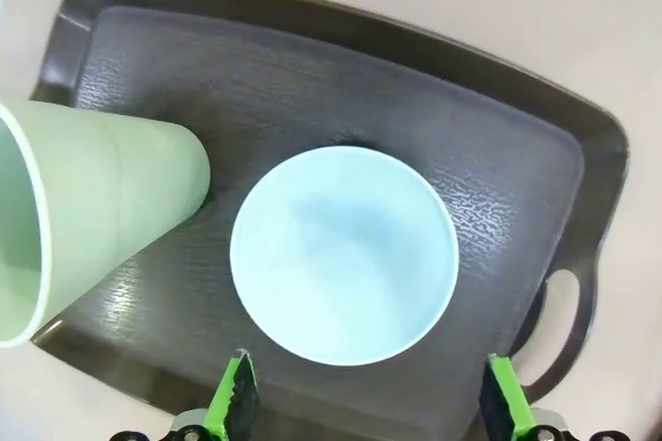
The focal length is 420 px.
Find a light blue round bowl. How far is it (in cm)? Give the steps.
Position in the image: (345, 251)
Edges: (264, 176), (424, 335)
Size in pixels = √((424 − 264)² + (335 − 176)²) = 226 px
True size ≈ 11.3 cm
Distance = focal length × true size / size in pixels = 420 × 11.3 / 226 = 21.0 cm
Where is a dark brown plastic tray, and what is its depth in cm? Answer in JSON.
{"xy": [530, 173], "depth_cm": 24.2}
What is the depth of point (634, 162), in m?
0.240
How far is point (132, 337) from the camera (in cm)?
28.3
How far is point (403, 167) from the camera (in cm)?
19.1
